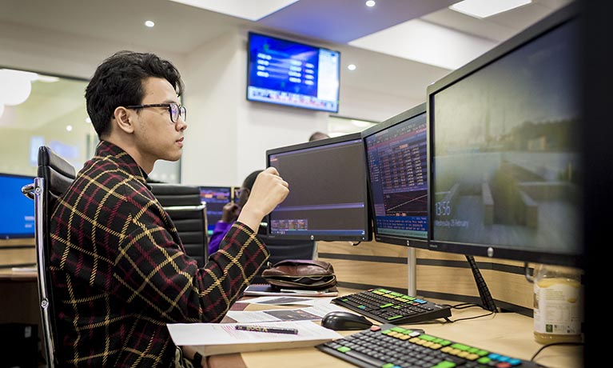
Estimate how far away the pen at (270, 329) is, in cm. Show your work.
Edges: (234, 327), (298, 332)
Real span parallel to the image plane ≈ 11.9 cm
Span in the image = √((298 − 234)² + (332 − 327)²) = 64 px
Focal length ≈ 550 px
Distance from the camera = focal length × real span ÷ span in the image = 550 × 11.9 ÷ 64 = 102.3 cm
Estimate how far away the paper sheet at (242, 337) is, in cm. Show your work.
Edges: (170, 335), (335, 332)
Real span parallel to the image plane ≈ 29.5 cm
Span in the image = √((335 − 170)² + (335 − 332)²) = 165 px
Distance from the camera = focal length × real span ÷ span in the image = 550 × 29.5 ÷ 165 = 98.3 cm
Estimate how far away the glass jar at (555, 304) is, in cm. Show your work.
Edges: (556, 266), (555, 342)
Real span parallel to the image plane ≈ 13.3 cm
Span in the image = √((556 − 555)² + (342 − 266)²) = 76 px
Distance from the camera = focal length × real span ÷ span in the image = 550 × 13.3 ÷ 76 = 96.2 cm
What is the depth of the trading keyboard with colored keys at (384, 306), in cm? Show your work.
Edges: (332, 300), (450, 316)
Real span parallel to the image plane ≈ 26.8 cm
Span in the image = √((450 − 332)² + (316 − 300)²) = 119 px
Distance from the camera = focal length × real span ÷ span in the image = 550 × 26.8 ÷ 119 = 123.9 cm
